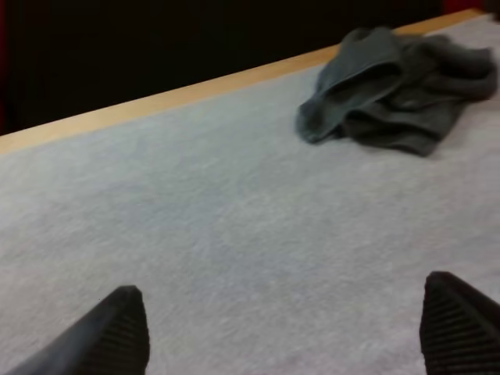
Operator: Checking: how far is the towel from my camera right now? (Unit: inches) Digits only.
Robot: 22.6
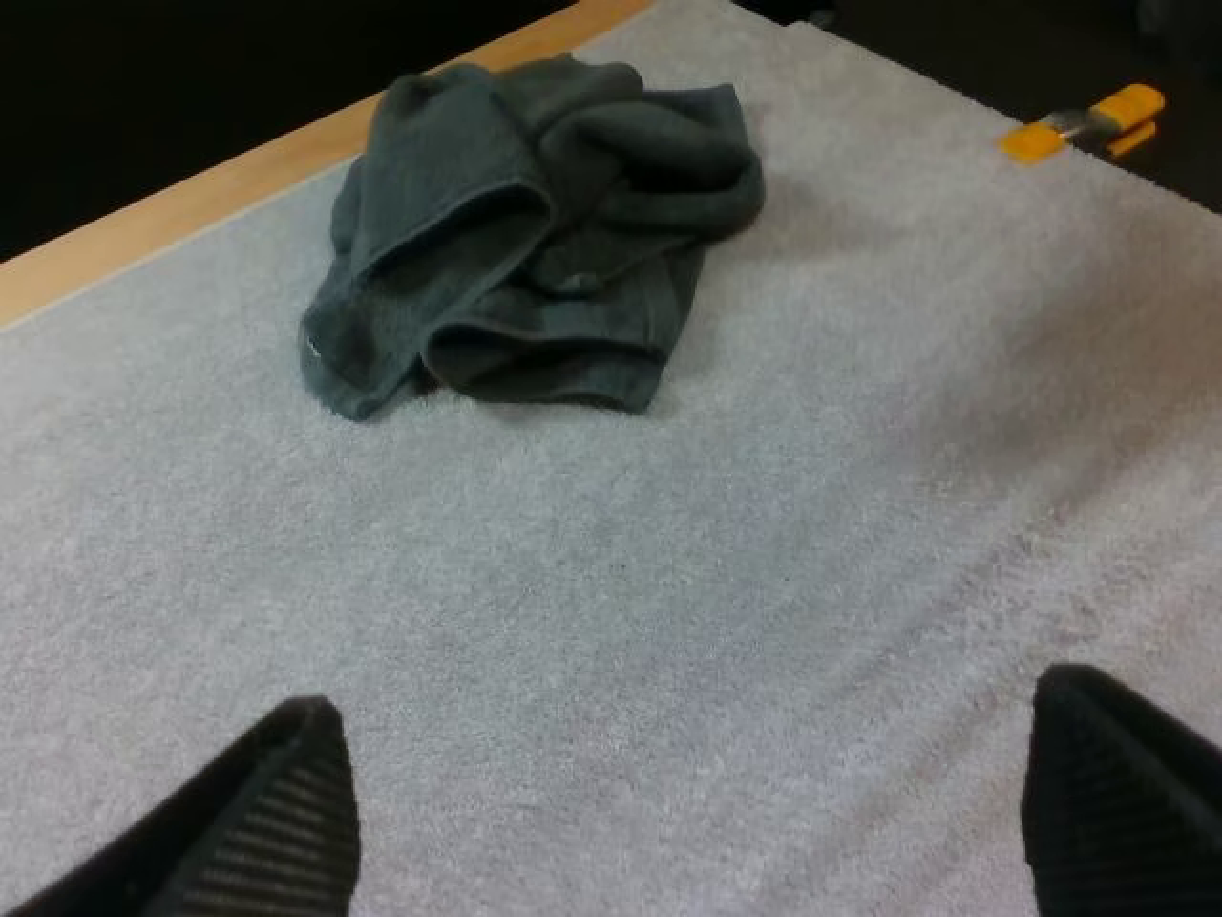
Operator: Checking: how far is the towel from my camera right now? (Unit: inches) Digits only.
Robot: 21.9
